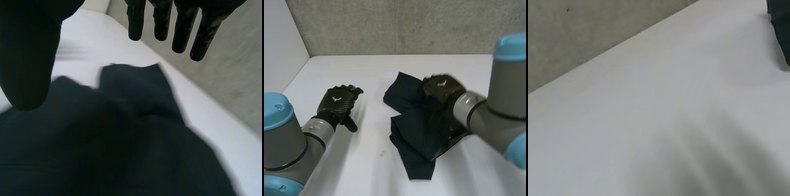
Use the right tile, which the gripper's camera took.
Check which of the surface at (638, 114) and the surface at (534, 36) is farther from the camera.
surface at (534, 36)
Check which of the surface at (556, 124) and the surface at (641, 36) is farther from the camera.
surface at (641, 36)
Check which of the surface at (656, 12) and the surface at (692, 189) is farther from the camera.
surface at (656, 12)
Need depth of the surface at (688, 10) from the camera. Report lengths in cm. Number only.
68.5
